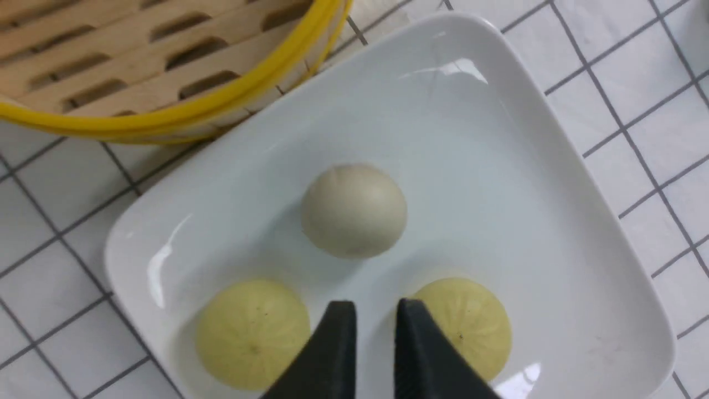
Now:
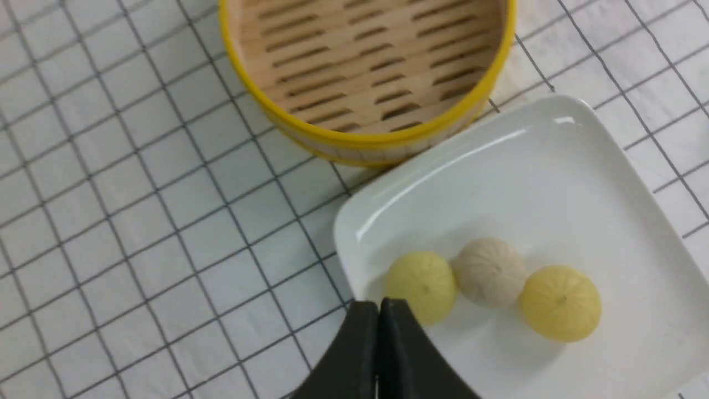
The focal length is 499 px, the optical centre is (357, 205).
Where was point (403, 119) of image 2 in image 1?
[202, 69]
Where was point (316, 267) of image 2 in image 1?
[100, 307]
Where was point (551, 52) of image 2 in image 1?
out of view
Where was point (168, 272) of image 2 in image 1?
out of view
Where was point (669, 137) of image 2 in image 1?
[613, 67]
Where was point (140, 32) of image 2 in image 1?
out of view
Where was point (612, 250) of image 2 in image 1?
[528, 246]
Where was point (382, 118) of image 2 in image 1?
[166, 68]
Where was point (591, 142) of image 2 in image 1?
[502, 85]
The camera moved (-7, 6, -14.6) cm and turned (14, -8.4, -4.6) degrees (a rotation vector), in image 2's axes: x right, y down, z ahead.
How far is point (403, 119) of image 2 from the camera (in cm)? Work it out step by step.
Match in image 1: (202, 69)
Lens distortion: small
Without the rotation = (202, 69) rotated by (-14, 8.4, 4.6) degrees = (289, 188)
Shift in x = 289 − 403 = -114 px
Pixels from centre = 289 − 357 = -68 px
Depth = (focal length × move right − pixels from centre × move ahead) ÷ shift = (499 × (-7) − (-68) × (-14.6)) ÷ (-114) = (-3493 − 992.8) ÷ (-114) = -4485.8 ÷ (-114) = 39.3 cm
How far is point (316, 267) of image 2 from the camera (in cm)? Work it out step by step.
Match in image 1: (100, 307)
Lens distortion: small
Without the rotation = (100, 307) rotated by (-14, 8.4, 4.6) degrees = (159, 413)
Shift in x = 159 − 316 = -157 px
Pixels from centre = 159 − 357 = -198 px
Depth = (focal length × move right − pixels from centre × move ahead) ÷ shift = (499 × (-7) − (-198) × (-14.6)) ÷ (-157) = (-3493 − 2890.8) ÷ (-157) = -6383.8 ÷ (-157) = 40.7 cm
